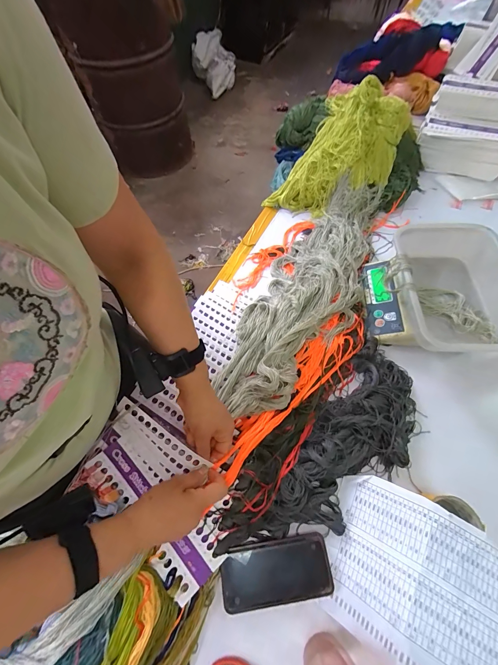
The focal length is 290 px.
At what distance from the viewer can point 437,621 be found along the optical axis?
14.58 inches

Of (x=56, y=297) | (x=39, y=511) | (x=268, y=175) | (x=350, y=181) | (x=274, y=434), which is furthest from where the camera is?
(x=268, y=175)

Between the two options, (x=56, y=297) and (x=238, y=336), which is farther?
(x=238, y=336)

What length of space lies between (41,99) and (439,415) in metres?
0.73

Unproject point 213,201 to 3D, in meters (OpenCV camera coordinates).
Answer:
(-0.226, -0.824, 1.829)

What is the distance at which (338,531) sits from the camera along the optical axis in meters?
0.47

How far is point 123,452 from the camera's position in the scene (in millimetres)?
441

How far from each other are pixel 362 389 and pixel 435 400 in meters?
0.17

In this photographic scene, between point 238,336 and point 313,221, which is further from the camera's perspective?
point 313,221

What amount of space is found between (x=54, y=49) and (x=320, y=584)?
66.0 cm

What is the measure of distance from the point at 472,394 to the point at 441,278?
9.88 inches

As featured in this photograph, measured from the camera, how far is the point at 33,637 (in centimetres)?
36.8

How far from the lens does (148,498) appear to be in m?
0.37

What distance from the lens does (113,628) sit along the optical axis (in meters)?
0.37

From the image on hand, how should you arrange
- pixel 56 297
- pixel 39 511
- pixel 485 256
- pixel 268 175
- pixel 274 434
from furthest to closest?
pixel 268 175, pixel 485 256, pixel 274 434, pixel 39 511, pixel 56 297

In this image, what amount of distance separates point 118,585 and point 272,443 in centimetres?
28.5

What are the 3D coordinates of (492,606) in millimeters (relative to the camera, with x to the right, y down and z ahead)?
(320, 359, 380)

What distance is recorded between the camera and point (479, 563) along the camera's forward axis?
15.69 inches

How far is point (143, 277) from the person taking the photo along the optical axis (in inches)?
13.89

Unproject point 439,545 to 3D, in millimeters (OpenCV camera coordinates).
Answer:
(267, 298, 405)

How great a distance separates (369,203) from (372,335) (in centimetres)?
39.0

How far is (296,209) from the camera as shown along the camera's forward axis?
81.5 cm

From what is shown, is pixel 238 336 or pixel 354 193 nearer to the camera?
pixel 238 336
